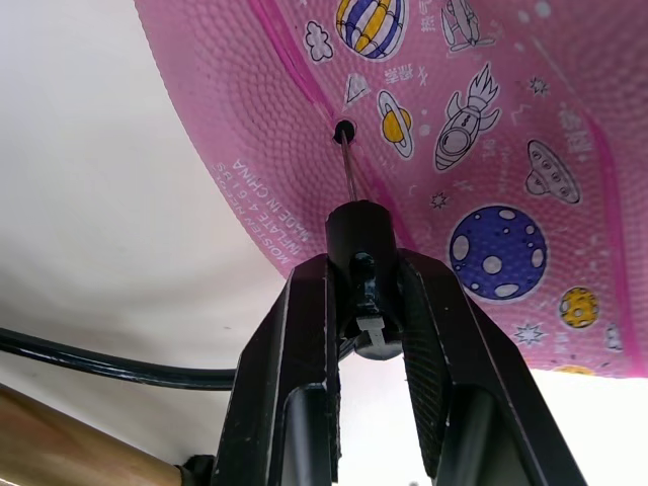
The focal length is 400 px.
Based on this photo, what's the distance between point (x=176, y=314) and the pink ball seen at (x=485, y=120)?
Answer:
12.7 centimeters
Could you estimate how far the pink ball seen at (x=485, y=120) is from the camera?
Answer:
10.0 centimeters
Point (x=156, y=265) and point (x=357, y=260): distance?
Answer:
9.4 centimeters
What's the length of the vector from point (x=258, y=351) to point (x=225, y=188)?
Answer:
5.0 centimeters
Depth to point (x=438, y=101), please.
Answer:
10.2 centimeters
